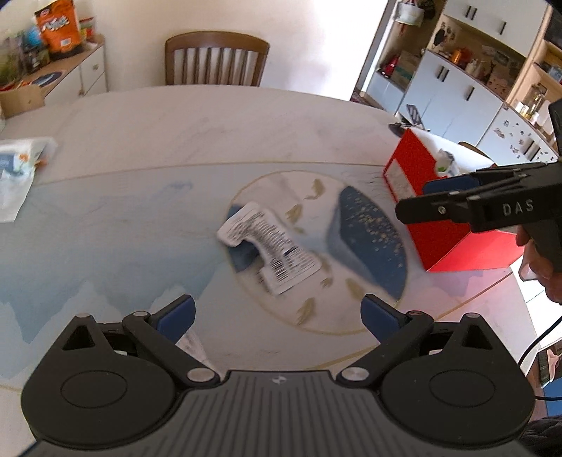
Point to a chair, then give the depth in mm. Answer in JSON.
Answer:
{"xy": [216, 60], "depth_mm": 989}

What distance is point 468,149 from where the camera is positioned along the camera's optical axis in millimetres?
404

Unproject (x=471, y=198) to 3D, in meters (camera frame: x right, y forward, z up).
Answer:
(0.114, 0.123, 0.021)

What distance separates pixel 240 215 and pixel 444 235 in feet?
0.871

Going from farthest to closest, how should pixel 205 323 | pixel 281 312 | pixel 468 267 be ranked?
pixel 468 267, pixel 281 312, pixel 205 323

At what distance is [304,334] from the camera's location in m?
0.245

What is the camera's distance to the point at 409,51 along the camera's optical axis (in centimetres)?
213.2

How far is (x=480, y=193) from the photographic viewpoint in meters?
0.124

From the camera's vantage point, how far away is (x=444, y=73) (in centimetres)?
171.8

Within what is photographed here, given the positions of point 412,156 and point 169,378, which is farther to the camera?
point 412,156

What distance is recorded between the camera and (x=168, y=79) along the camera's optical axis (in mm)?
946

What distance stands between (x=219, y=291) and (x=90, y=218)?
19.0 centimetres

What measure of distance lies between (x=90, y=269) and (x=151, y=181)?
146mm

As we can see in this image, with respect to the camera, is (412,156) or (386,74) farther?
(386,74)

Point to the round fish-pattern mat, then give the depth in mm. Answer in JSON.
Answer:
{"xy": [365, 229], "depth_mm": 353}

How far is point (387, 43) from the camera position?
2.279m

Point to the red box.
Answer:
[416, 183]

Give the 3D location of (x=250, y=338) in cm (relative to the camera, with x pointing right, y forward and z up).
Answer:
(-2.7, 23.1, -9.8)

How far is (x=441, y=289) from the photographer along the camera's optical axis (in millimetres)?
318

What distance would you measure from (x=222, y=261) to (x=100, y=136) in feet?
1.084
